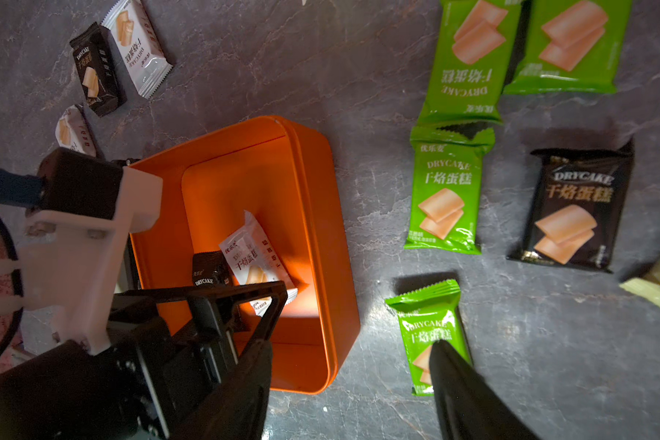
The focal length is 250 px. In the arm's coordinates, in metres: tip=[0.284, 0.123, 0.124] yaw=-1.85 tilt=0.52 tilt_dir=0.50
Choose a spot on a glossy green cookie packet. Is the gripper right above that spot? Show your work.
Glossy green cookie packet: pixel (478, 23)
Where the gripper would land: (402, 268)
Error right in the image: about 0.045 m
Error up in the image: about 0.153 m
Image right, in the arm's axes = (cos(yaw), sin(yaw)) = (cos(-1.85), sin(-1.85)) = (-0.276, -0.961)
Image up, in the arm's axes = (-sin(yaw), cos(yaw)) = (0.961, -0.276)
Move = error right * image right + error up * image up = 0.045 * (-0.276, -0.961) + 0.153 * (0.961, -0.276) = (0.135, -0.085) m
New position = tip + move = (0.284, 0.123) + (0.135, -0.085) = (0.419, 0.038) m
Length of the move = sqrt(0.135^2 + (-0.085)^2) = 0.160 m
Lined up (within 0.02 m)? 0.160 >= 0.02, so no
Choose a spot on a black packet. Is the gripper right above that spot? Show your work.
Black packet: pixel (584, 179)
Where the gripper would land: (402, 268)
Error right in the image: about 0.103 m
Error up in the image: about 0.065 m
Image right, in the arm's axes = (cos(yaw), sin(yaw)) = (cos(-1.85), sin(-1.85)) = (-0.276, -0.961)
Image up, in the arm's axes = (-sin(yaw), cos(yaw)) = (0.961, -0.276)
Move = error right * image right + error up * image up = 0.103 * (-0.276, -0.961) + 0.065 * (0.961, -0.276) = (0.034, -0.117) m
New position = tip + move = (0.284, 0.123) + (0.034, -0.117) = (0.318, 0.006) m
Length of the move = sqrt(0.034^2 + (-0.117)^2) = 0.122 m
Lined up (within 0.02 m)? 0.122 >= 0.02, so no
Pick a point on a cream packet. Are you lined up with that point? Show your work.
Cream packet: pixel (255, 262)
Where the gripper would land: (402, 268)
Error right in the image: about -0.134 m
Error up in the image: about -0.005 m (measured parallel to the ground, though from here the point appears above the landing spot)
Image right, in the arm's axes = (cos(yaw), sin(yaw)) = (cos(-1.85), sin(-1.85)) = (-0.276, -0.961)
Image up, in the arm's axes = (-sin(yaw), cos(yaw)) = (0.961, -0.276)
Move = error right * image right + error up * image up = -0.134 * (-0.276, -0.961) + (-0.005) * (0.961, -0.276) = (0.032, 0.130) m
New position = tip + move = (0.284, 0.123) + (0.032, 0.130) = (0.316, 0.253) m
Length of the move = sqrt(0.032^2 + 0.130^2) = 0.134 m
Lined up (within 0.02 m)? 0.134 >= 0.02, so no
